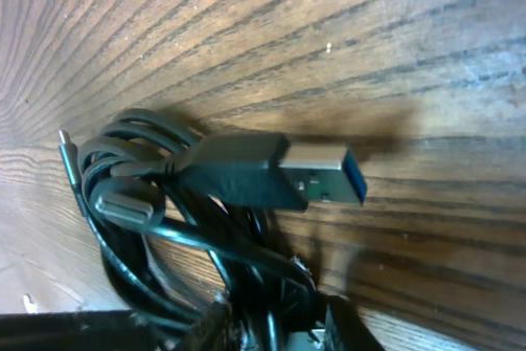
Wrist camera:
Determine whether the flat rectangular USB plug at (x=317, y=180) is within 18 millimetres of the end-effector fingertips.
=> Nope.
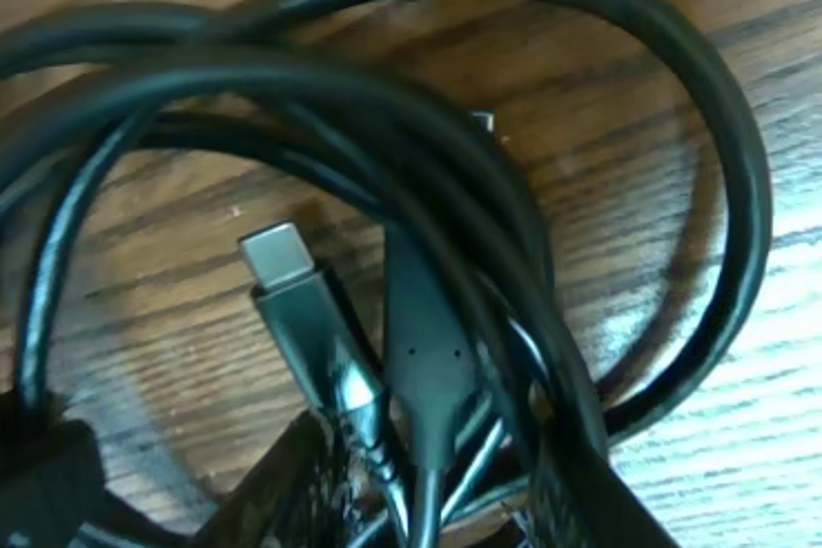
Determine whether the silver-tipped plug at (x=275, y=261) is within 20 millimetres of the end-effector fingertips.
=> Nope.
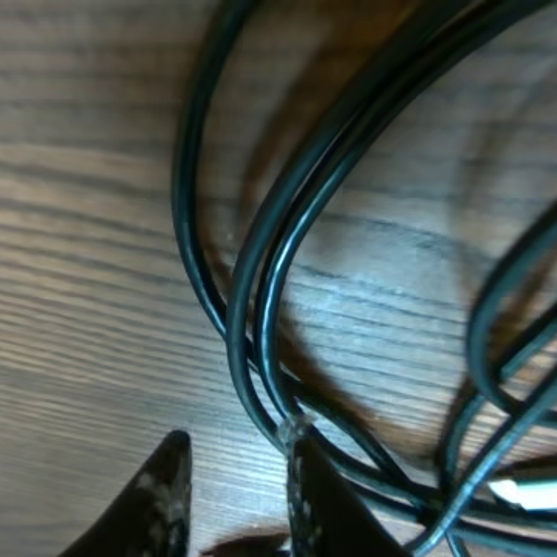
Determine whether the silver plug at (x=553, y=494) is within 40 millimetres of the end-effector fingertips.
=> Nope.
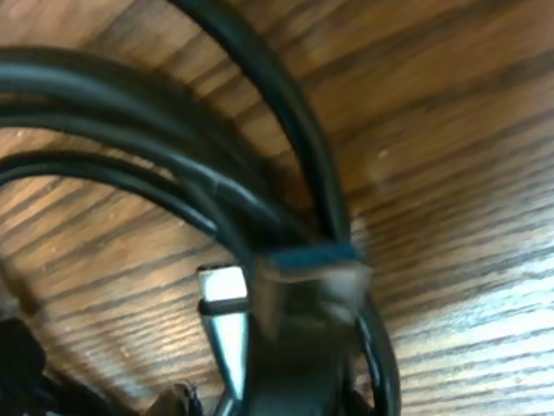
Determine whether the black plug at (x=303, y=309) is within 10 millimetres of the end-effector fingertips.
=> Nope.
